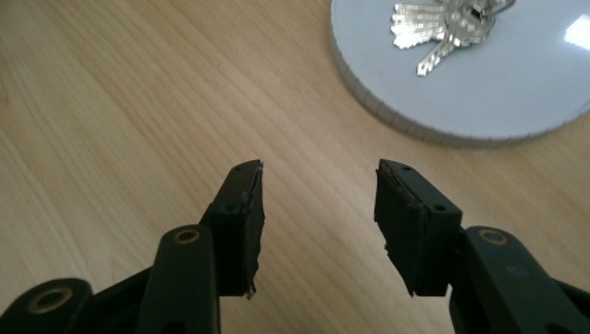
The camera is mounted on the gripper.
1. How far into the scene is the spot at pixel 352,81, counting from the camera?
about 18.1 cm
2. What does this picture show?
A black two-fingered gripper is open above a wood-grain surface, with a bunch of keys lying on a round, pale plate-like object near the top right.
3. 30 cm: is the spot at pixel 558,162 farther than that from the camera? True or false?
false
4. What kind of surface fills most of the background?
A light wood-grain surface
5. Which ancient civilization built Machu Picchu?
The Inca
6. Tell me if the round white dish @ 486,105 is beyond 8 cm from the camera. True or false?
true
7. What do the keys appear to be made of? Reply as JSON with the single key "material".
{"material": "metal"}
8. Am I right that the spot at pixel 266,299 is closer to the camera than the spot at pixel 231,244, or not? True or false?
false
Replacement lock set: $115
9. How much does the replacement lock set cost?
The replacement lock set costs $115.
